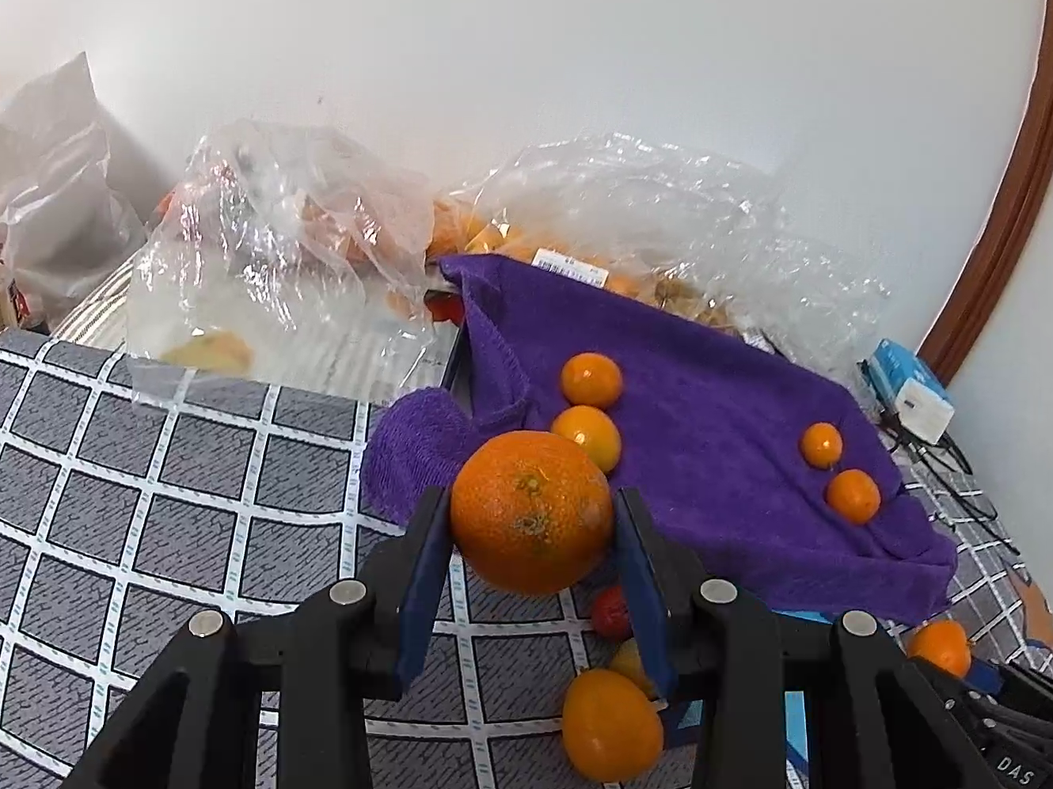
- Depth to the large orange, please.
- 10.2cm
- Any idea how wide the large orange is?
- 3.8cm
